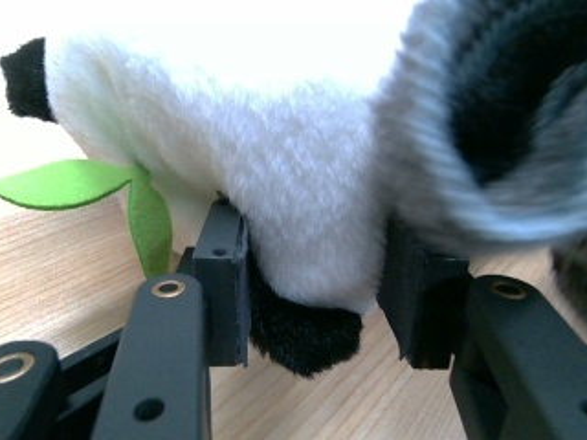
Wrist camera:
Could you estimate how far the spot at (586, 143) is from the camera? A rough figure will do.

About 8 centimetres.

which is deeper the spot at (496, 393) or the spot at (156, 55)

The spot at (156, 55).

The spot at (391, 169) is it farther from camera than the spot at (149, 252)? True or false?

False.

